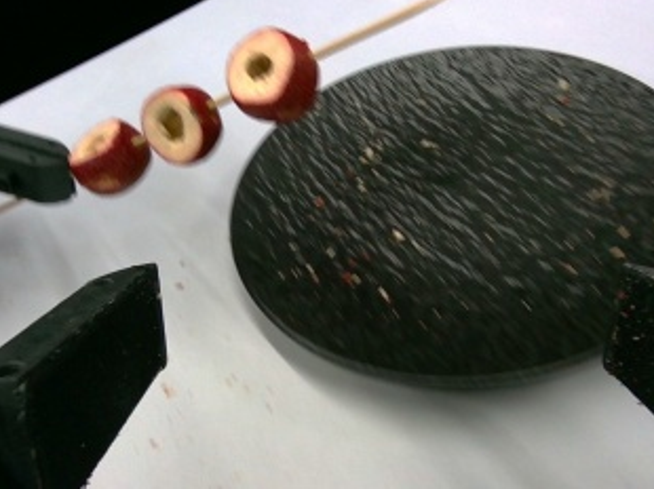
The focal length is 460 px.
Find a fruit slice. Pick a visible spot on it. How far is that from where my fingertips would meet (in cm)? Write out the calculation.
Where the fingertips would meet: pixel (377, 262), depth ≈ 11.2 cm
Fruit slice: pixel (256, 91), depth ≈ 16.6 cm
Ahead = object depth − fingertip depth = 16.6 − 11.2 = 5.4 cm
Right of the fingertips ≈ -4.0 cm
Down from the fingertips ≈ -5.9 cm
Straight-line distance = √(ahead² + right² + down²) = √(5.4² + (-4.0)² + (-5.9)²) = 8.9 cm
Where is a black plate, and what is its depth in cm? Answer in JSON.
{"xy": [486, 171], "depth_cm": 22.1}
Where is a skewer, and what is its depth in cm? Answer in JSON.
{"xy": [414, 9], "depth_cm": 36.6}
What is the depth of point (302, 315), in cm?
18.2
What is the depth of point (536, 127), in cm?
22.8
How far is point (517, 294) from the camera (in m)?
0.172
